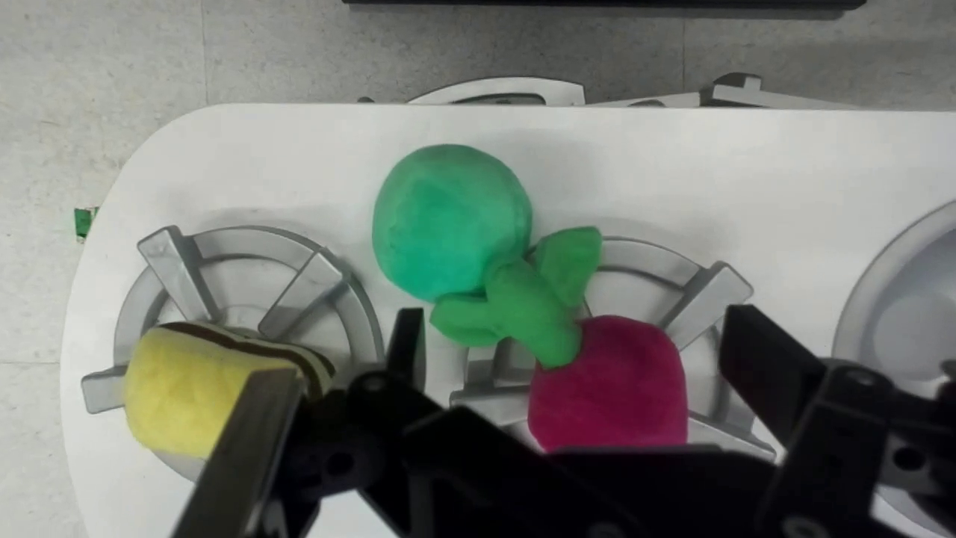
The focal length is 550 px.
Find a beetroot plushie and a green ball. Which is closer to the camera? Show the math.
Beetroot plushie: at (609, 400), depth ≈ 20.0 cm
Green ball: at (452, 204), depth ≈ 22.2 cm
Compare the depths: 20.0 < 22.2
Closer: beetroot plushie
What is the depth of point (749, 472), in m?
0.090
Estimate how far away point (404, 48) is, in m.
0.745
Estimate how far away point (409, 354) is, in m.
0.129
